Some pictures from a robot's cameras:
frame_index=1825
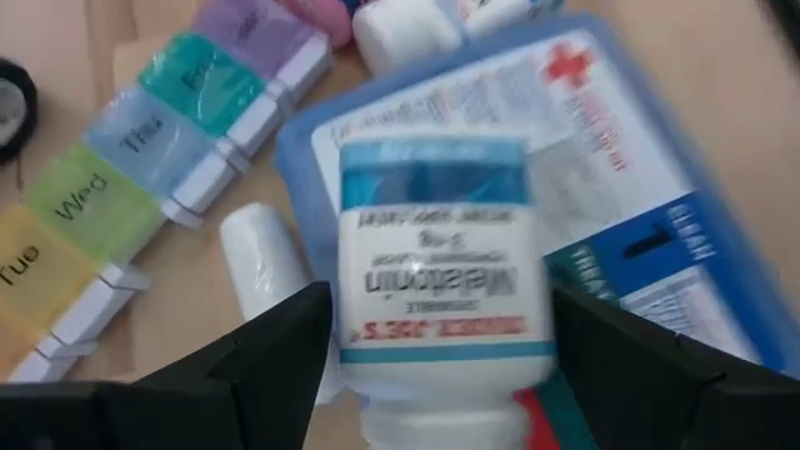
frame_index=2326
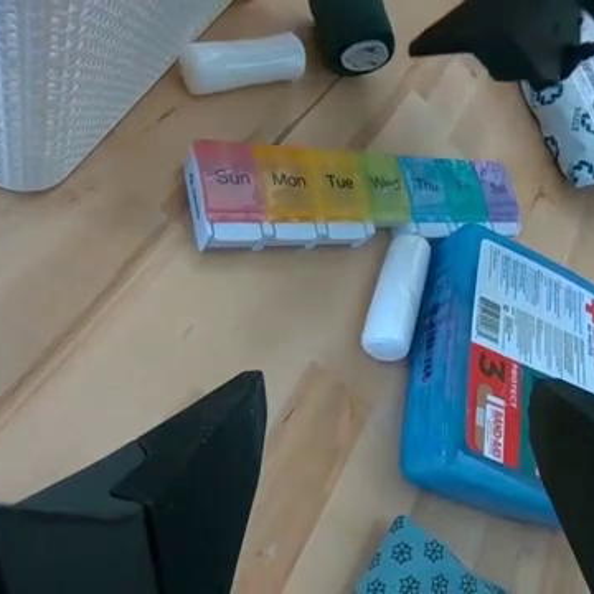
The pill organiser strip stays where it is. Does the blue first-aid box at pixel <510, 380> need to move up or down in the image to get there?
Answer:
up
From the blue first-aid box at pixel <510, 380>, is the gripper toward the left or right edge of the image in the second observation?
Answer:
left
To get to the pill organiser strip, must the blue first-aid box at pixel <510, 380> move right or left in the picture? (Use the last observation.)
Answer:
left
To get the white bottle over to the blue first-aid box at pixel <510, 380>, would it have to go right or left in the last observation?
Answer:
right
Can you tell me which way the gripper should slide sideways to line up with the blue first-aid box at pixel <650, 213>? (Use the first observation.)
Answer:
right
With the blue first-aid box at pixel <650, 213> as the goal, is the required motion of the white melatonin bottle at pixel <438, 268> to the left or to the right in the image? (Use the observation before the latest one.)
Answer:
right
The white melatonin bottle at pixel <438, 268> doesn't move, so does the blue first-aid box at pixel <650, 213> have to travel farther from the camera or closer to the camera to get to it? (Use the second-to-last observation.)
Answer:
closer
